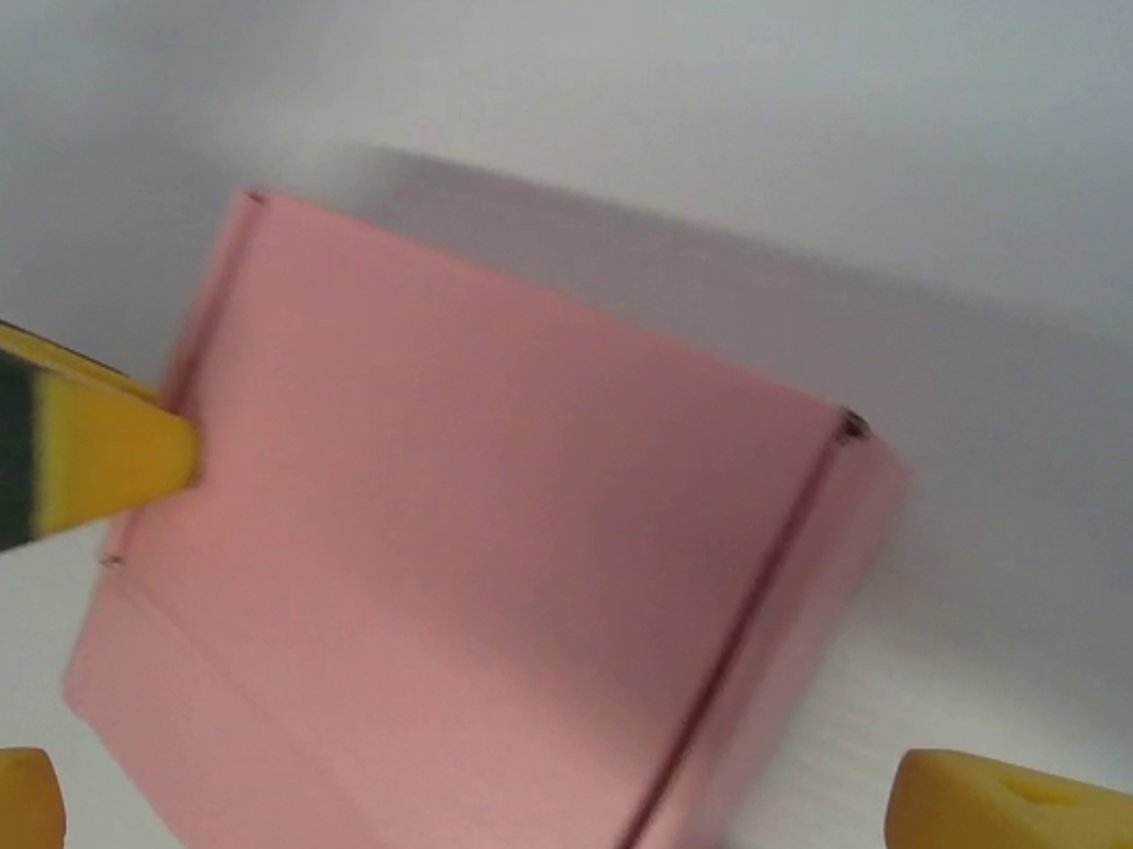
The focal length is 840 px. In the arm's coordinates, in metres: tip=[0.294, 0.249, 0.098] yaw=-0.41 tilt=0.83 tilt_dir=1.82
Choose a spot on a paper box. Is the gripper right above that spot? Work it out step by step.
Paper box: pixel (493, 638)
Going straight down, the gripper lands at: (638, 733)
Offset right in the picture ≈ -0.026 m
Offset up in the picture ≈ 0.014 m
Picture right, in the arm's axes = (cos(yaw), sin(yaw)) = (cos(-0.41), sin(-0.41)) = (0.917, -0.399)
Picture up, in the arm's axes = (-sin(yaw), cos(yaw)) = (0.399, 0.917)
Move = offset right × picture right + offset up × picture up = -0.026 × (0.917, -0.399) + 0.014 × (0.399, 0.917) = (-0.018, 0.023) m
Target = tip + move = (0.294, 0.249) + (-0.018, 0.023) = (0.276, 0.272) m
Distance to move = √((-0.018)² + 0.023²) = 0.029 m
Lined up (within 0.02 m)? 0.029 ≥ 0.02, so no
